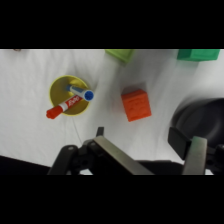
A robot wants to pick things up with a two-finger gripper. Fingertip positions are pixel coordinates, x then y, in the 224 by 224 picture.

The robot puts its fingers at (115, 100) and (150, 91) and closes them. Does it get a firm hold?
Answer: Yes

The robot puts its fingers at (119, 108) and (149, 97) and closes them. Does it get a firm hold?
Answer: Yes

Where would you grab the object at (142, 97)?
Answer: [[119, 109], [150, 99]]

